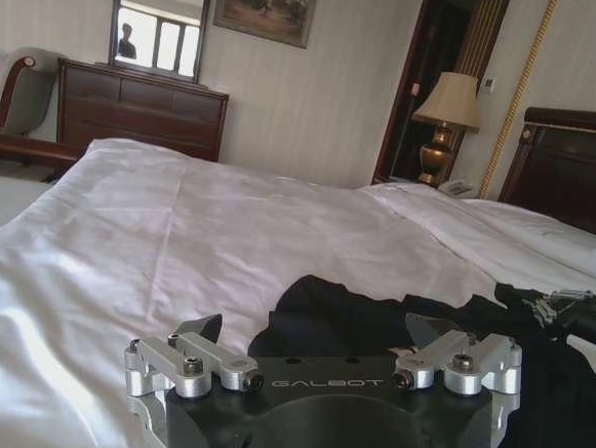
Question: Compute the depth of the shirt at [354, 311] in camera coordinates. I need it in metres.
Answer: 0.697

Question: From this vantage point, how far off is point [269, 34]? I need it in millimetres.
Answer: 3417

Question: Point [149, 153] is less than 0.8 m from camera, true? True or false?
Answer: False

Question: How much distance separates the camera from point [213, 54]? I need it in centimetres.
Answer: 337.7

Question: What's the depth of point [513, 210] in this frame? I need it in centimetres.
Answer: 194.9

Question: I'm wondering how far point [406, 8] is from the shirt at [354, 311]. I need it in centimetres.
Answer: 368.4

